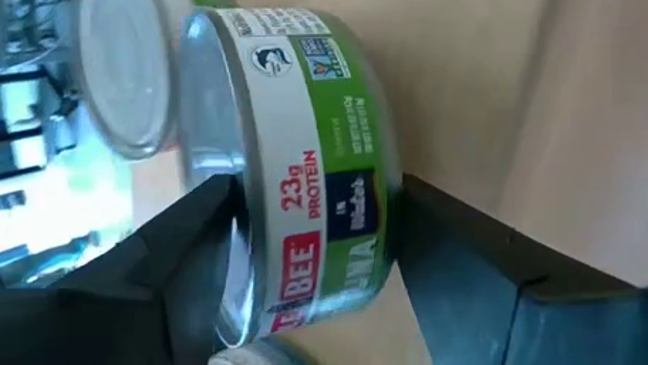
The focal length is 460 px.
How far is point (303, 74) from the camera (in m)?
0.096
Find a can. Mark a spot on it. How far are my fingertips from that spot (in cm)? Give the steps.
Where the fingertips would meet: at (317, 196), depth ≈ 11.0 cm
Can: at (286, 125), depth ≈ 9.1 cm
Forward = object depth - fingertip depth = 9.1 - 11.0 = -1.9 cm
Right of the fingertips ≈ -0.8 cm
Down from the fingertips ≈ -1.7 cm
Total distance = sqrt(forward^2 + right^2 + down^2) = sqrt((-1.9)^2 + (-0.8)^2 + (-1.7)^2) = 2.7 cm
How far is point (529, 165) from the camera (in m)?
0.109
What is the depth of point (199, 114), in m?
0.123
